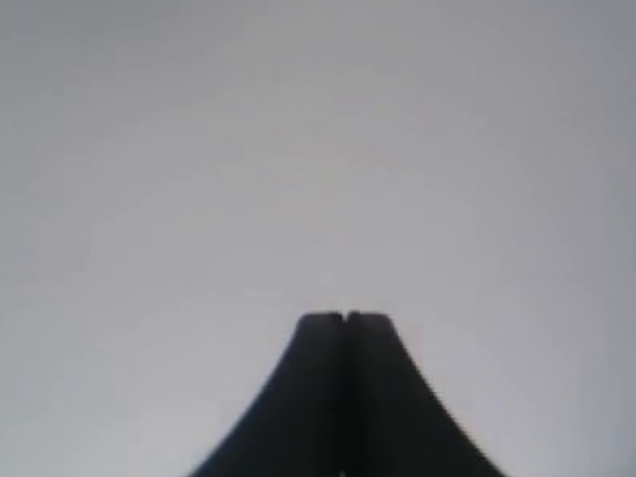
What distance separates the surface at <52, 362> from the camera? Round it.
86 centimeters.
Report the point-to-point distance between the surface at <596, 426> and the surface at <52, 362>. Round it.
95 centimeters.
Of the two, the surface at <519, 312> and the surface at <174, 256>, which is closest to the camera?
The surface at <174, 256>.
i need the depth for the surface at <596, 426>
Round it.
140 centimeters.
